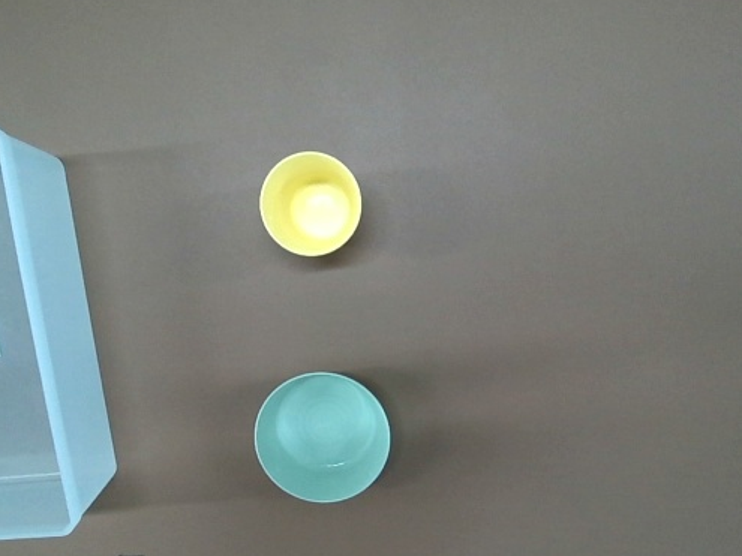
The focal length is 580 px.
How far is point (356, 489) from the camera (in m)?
0.520
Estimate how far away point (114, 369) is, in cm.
54.8
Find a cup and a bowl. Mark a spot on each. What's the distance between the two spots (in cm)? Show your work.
Cup: pixel (309, 203), depth ≈ 51.1 cm
Bowl: pixel (323, 438), depth ≈ 55.6 cm
Gap in the image plane ≈ 21.4 cm
Depth gap = 55.6 - 51.1 = 4.5 cm
Straight-line distance = √(gap in the image plane² + depth gap²) = √(21.4² + 4.5²) = 21.9 cm
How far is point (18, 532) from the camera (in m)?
0.476
